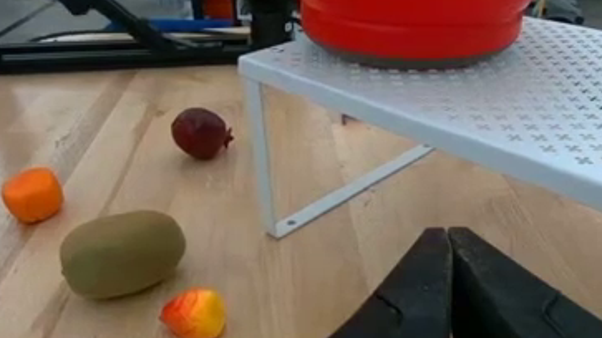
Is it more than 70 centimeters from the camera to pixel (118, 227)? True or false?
false
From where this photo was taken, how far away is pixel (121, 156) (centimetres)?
53.0
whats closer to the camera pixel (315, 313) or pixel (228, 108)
pixel (315, 313)
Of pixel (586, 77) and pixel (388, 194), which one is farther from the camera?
pixel (388, 194)
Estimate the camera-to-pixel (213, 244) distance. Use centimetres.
40.1
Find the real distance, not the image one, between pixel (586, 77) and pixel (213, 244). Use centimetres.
27.3
